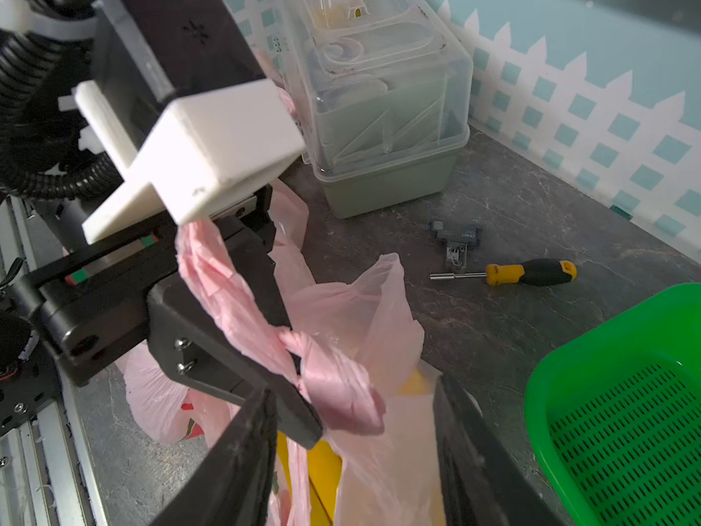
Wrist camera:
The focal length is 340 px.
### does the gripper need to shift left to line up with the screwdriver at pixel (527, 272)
Nope.

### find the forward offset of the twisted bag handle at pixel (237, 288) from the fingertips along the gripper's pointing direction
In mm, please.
29

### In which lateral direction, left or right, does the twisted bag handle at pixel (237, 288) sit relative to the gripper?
left

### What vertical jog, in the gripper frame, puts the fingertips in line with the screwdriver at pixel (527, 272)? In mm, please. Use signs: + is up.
-161

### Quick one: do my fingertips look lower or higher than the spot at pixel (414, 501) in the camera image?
Higher.

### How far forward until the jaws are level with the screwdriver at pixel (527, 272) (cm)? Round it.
30

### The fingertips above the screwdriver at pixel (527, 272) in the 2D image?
Nope.

